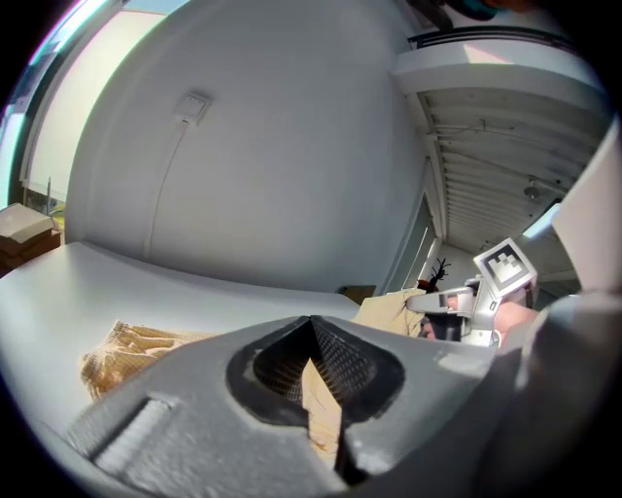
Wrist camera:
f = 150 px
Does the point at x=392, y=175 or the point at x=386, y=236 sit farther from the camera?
The point at x=386, y=236.
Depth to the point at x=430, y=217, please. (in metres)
Roughly 2.70m.
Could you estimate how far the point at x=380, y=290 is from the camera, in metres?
Roughly 1.59m.
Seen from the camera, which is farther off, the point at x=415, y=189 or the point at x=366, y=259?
The point at x=415, y=189.
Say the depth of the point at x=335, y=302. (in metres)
Roughly 0.63m.
